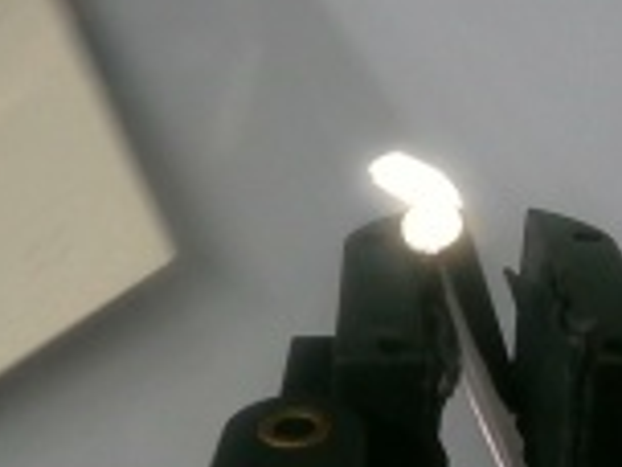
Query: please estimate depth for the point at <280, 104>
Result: about 23.0 centimetres
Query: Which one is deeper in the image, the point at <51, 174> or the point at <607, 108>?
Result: the point at <51, 174>
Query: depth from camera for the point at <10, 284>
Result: about 22.2 centimetres
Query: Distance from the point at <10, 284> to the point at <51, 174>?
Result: about 3.5 centimetres
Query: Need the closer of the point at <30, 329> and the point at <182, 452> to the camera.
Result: the point at <182, 452>
